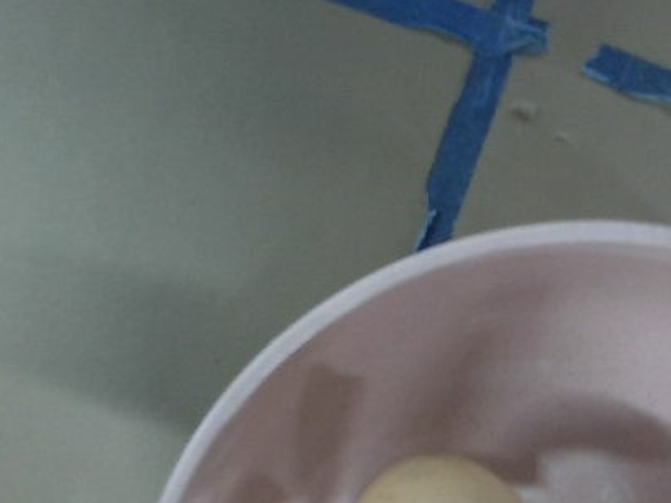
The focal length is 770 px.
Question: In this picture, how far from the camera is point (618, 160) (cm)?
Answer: 18.0 cm, roughly.

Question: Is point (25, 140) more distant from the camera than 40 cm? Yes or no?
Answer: No.

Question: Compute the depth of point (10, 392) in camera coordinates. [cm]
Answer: Approximately 19.5 cm.

